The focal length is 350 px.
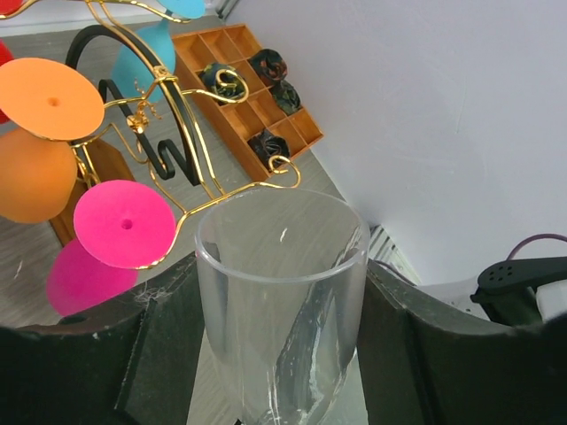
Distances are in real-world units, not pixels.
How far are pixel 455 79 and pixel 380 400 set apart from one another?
784mm

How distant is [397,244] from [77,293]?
0.853 metres

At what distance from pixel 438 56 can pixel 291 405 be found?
78.3cm

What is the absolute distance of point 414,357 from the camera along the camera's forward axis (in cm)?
6.9

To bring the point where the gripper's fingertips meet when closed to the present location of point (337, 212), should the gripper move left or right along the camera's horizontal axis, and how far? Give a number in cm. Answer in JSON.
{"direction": "right", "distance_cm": 2.4}

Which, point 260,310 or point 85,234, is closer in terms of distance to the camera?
point 260,310

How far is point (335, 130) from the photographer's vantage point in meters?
0.925

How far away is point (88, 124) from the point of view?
0.286 meters

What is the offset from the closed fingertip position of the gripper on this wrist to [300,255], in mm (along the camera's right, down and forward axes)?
(10, 2, 8)

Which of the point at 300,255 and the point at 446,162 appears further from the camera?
the point at 446,162

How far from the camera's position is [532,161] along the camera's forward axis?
71.2 centimetres

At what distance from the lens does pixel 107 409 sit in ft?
0.207

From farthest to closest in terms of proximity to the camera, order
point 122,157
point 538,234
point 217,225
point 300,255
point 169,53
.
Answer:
point 538,234 > point 122,157 > point 169,53 > point 300,255 > point 217,225

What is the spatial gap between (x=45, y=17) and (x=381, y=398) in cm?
76.1

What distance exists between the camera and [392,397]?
0.269 feet

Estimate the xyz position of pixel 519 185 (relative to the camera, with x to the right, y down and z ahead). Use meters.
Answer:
(0.511, -0.062, 0.745)

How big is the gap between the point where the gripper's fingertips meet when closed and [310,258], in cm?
1.6

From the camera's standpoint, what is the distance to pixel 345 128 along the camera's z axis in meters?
0.907

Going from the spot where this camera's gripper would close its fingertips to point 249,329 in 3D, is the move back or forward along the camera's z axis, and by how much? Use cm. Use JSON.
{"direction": "back", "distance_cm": 4.5}

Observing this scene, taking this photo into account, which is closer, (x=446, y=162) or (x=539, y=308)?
(x=539, y=308)

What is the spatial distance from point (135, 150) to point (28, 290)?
27.7 cm

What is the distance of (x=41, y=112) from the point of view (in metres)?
0.266

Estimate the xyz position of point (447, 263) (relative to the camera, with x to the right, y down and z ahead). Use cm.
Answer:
(44.4, 13.3, 93.5)

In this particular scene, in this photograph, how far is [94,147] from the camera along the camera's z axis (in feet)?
1.785

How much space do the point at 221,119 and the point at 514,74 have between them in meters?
0.580

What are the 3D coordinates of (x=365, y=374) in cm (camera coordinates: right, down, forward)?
(2.5, 5.0, 10.7)

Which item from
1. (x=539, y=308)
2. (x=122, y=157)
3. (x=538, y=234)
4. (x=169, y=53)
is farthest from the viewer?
(x=538, y=234)
